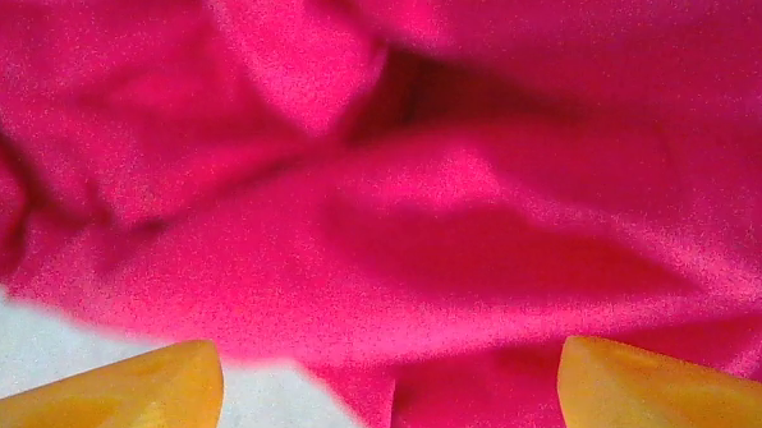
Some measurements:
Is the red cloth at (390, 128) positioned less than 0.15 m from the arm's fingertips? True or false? True.
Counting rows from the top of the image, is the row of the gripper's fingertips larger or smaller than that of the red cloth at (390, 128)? Larger.
